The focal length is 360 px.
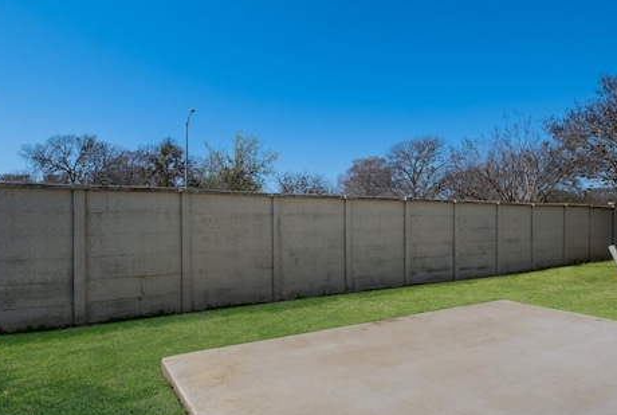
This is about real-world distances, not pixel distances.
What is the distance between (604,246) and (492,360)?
1287cm

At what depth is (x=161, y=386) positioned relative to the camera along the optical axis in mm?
2627

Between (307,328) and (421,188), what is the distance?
24.7 meters

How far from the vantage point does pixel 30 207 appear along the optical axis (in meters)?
4.55

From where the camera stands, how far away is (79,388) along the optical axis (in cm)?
256

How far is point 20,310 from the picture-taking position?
4427 millimetres

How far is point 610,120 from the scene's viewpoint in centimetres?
1179

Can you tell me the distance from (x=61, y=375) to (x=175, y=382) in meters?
1.13

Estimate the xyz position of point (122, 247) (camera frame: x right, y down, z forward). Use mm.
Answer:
(-2736, 598, 5120)

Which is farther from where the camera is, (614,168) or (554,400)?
(614,168)

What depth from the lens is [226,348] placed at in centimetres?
332

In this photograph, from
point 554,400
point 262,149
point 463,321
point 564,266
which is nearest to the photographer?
point 554,400

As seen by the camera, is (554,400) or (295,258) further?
(295,258)

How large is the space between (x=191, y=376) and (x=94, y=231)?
330 cm

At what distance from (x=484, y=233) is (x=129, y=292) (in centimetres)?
853

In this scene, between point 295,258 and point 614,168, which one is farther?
point 614,168

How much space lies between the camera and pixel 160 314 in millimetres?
5320

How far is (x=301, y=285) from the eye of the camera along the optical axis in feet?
22.1

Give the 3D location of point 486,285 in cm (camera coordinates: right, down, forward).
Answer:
(378, 169, 799)

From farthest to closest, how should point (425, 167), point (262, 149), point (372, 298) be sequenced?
1. point (425, 167)
2. point (262, 149)
3. point (372, 298)

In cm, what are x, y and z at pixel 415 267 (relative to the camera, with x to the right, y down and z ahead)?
(240, 139, 837)

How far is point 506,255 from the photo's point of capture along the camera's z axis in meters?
10.1

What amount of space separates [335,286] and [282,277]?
1.22 metres
